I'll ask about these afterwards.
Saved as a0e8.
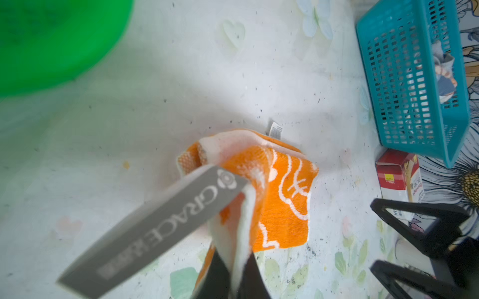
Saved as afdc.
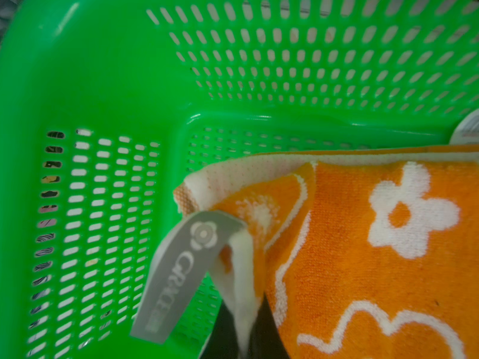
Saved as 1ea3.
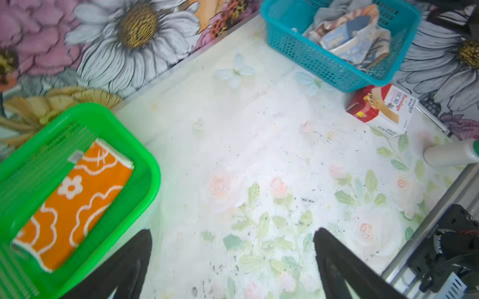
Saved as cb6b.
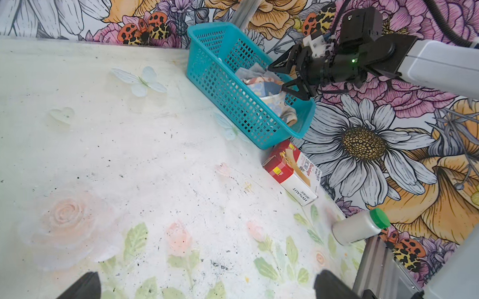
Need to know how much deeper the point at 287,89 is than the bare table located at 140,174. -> roughly 0.293 metres
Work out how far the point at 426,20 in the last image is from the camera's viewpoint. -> roughly 0.545 metres
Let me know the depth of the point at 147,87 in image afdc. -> roughly 0.124 metres
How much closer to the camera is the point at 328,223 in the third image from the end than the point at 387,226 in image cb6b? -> 0.385 metres
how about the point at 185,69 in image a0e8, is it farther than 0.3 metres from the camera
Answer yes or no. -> no
